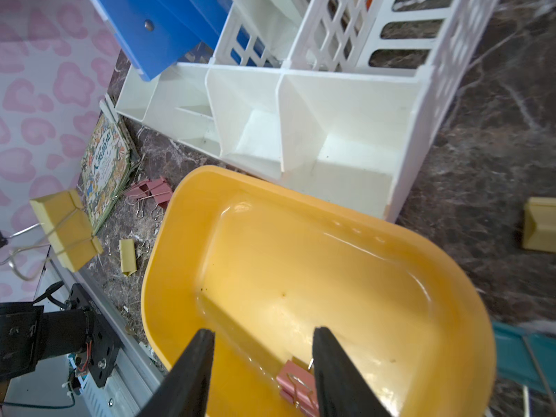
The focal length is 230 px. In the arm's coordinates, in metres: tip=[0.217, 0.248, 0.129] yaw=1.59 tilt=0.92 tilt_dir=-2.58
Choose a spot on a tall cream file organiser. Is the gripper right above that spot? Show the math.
Tall cream file organiser: pixel (325, 123)
Going straight down, the gripper lands at: (341, 314)
Gap right in the image ≈ 0.009 m (measured in the arm's xy plane; from this camera angle, the point appears left of the landing spot)
Gap up in the image ≈ 0.143 m
Image right, in the arm's axes = (cos(yaw), sin(yaw)) = (cos(1.59), sin(1.59)) = (-0.019, 1.000)
Image up, in the arm's axes = (-sin(yaw), cos(yaw)) = (-1.000, -0.019)
Move = gap right × image right + gap up × image up = 0.009 × (-0.019, 1.000) + 0.143 × (-1.000, -0.019) = (-0.143, 0.006) m
Goal = tip + move = (0.217, 0.248) + (-0.143, 0.006) = (0.074, 0.254) m
Distance to move = √((-0.143)² + 0.006²) = 0.143 m
Lined up (within 0.02 m)? 0.143 ≥ 0.02, so no
